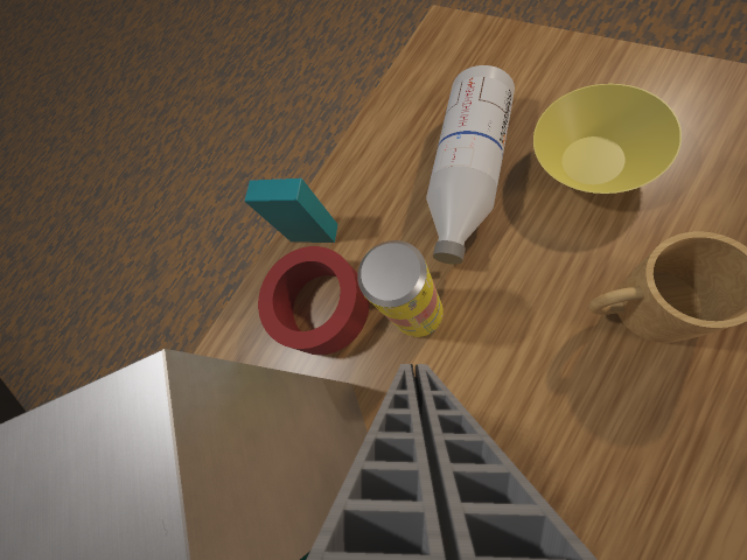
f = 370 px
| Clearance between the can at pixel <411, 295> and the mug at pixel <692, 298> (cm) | 12.7cm |
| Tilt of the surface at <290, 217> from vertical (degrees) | 0 degrees |
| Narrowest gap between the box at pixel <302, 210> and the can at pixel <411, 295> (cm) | 10.9cm |
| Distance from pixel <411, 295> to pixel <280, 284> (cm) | 18.9cm |
